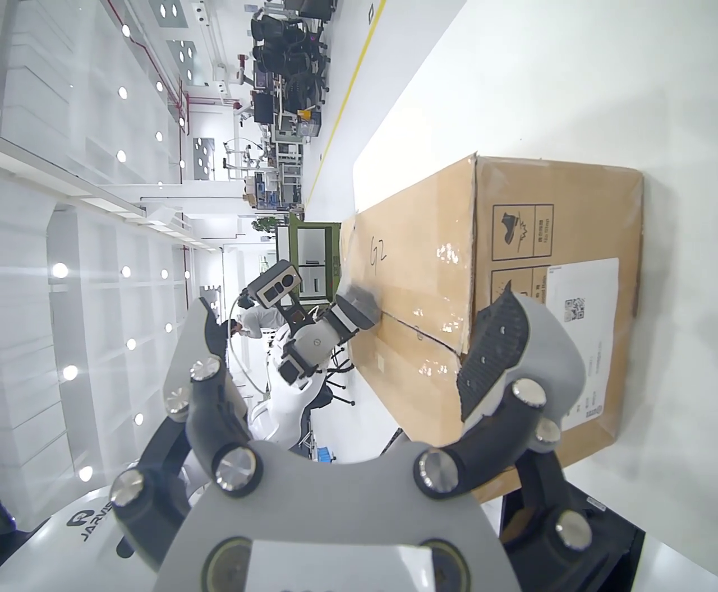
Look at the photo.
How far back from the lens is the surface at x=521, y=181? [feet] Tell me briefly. Approximately 0.5 feet.
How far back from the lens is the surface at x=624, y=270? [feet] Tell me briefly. Approximately 0.6 feet.
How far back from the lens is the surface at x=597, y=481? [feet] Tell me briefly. Approximately 0.8 feet.
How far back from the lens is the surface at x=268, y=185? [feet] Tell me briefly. Approximately 18.5 feet.
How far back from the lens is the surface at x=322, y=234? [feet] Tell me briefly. Approximately 6.8 feet.
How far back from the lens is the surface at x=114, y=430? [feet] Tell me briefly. Approximately 14.6 feet.
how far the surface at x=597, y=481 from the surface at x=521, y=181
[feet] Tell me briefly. Looks like 1.0 feet.
